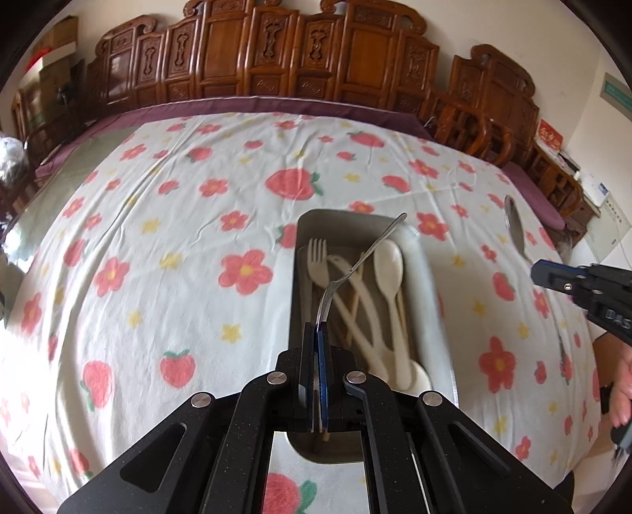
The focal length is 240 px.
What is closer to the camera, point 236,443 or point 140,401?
point 236,443

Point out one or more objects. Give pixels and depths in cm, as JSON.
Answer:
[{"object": "grey tray", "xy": [427, 278], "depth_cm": 20.1}, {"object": "metal fork", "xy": [355, 265], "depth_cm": 24.8}]

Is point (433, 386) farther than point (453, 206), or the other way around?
point (453, 206)

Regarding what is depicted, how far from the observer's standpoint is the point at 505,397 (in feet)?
0.602

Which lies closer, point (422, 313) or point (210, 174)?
point (422, 313)

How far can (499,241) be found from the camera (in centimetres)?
33.4

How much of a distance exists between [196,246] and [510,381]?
1.321ft

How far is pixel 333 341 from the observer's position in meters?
0.203

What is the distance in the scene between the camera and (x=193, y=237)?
0.257 m

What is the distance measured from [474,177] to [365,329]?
19.80 inches

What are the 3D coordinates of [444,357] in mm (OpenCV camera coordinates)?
(98, 67, 158)

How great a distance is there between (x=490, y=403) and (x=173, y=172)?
0.539 metres

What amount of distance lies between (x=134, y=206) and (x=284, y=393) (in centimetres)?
35.0

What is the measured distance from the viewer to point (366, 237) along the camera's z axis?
25.2 cm

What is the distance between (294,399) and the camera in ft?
0.244

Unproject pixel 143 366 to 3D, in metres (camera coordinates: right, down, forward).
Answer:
(-0.156, 0.088, 0.167)

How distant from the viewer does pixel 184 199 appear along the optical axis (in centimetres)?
29.3

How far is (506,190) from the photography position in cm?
47.8
